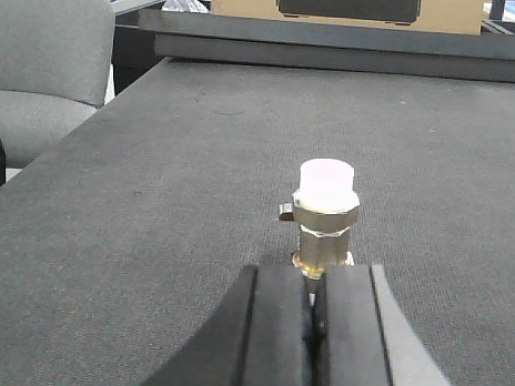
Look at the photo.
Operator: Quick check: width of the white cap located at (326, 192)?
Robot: 3.0 cm
